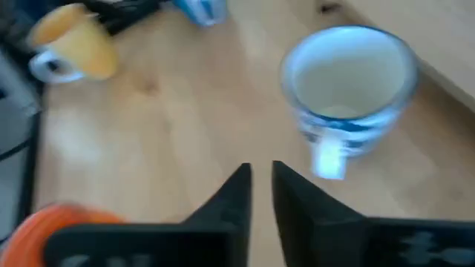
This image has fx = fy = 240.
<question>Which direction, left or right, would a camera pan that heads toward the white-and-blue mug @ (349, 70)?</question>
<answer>Right.</answer>
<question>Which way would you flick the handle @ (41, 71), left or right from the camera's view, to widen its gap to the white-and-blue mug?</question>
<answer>Left.</answer>
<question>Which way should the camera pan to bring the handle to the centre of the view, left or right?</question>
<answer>Left.</answer>
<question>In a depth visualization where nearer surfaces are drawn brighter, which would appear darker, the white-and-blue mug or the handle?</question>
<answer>The handle.</answer>
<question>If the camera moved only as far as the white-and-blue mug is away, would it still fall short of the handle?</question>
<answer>Yes.</answer>
